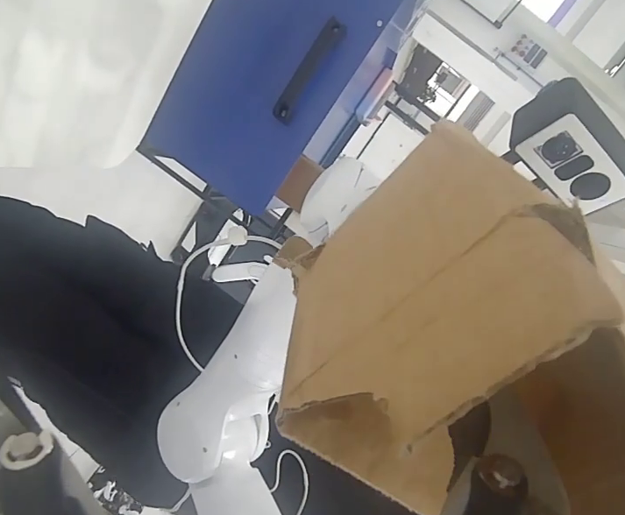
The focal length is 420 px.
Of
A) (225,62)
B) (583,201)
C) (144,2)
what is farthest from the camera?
(225,62)

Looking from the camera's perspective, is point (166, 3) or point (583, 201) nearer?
point (583, 201)

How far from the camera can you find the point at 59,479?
0.224 ft

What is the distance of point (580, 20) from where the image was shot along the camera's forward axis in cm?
565.8

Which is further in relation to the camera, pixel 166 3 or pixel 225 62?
pixel 225 62

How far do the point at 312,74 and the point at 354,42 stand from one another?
6.9 centimetres

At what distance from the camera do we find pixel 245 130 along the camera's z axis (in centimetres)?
63.3

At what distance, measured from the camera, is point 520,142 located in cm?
23.2

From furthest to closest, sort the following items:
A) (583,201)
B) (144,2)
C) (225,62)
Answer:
(225,62)
(144,2)
(583,201)

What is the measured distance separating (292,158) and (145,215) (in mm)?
2104

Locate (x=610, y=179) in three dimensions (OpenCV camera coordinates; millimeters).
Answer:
(150, -39, 230)

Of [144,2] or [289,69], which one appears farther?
[289,69]

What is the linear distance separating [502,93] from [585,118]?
6.34 metres

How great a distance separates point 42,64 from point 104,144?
0.446 ft

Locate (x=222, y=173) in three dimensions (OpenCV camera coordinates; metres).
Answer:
(-0.136, -0.125, 0.653)

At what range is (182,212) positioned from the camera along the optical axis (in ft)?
10.06

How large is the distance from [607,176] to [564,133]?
35 millimetres

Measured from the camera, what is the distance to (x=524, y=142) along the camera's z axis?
9.10 inches

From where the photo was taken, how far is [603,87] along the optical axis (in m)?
5.37

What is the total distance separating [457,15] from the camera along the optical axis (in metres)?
5.66

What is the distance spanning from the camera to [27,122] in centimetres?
32.9

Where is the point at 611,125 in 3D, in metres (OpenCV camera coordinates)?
(0.145, -0.063, 0.225)

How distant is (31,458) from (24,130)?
34.5cm
